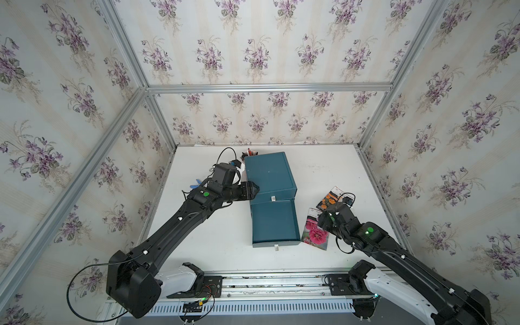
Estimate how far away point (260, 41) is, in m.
0.837
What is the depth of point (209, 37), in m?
0.821
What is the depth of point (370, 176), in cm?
111.4
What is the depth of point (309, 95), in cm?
103.6
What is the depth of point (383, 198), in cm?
105.2
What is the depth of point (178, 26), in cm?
78.7
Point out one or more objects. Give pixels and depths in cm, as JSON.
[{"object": "aluminium frame back bar", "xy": [230, 86], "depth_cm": 96.9}, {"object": "aluminium base rail", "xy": [263, 284], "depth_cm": 76.5}]
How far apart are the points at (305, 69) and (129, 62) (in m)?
0.770
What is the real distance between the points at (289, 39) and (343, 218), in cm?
73.8
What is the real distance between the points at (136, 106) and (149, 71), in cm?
19.2
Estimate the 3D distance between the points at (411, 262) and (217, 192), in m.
0.530
